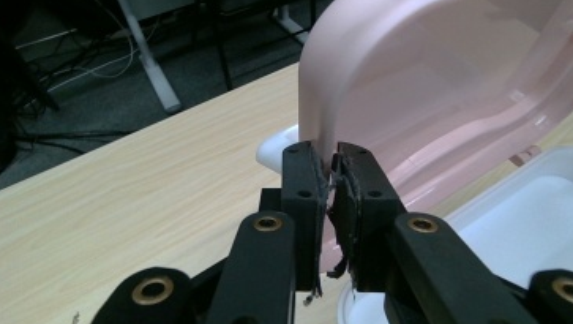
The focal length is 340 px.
The range from the camera to the spot at pixel [569, 321] is 0.051 m.
Relative to the camera, the spot at pixel [168, 113] sits at a depth of 1.457 m.
Depth-wise, of the spot at pixel [188, 130] and the spot at pixel [103, 127], the nearer is the spot at pixel [188, 130].
Of the spot at pixel [37, 192] and the spot at pixel [288, 70], the one farther from the camera is the spot at pixel [288, 70].
The real-world distance between the spot at pixel [288, 70] and the spot at pixel [569, 321] is approximately 0.527 m.
The straight-line distance between the spot at pixel [188, 130] and the spot at pixel [103, 127] is 1.164 m.
From the viewpoint of this photo, the spot at pixel [242, 101] is 0.505 m away.
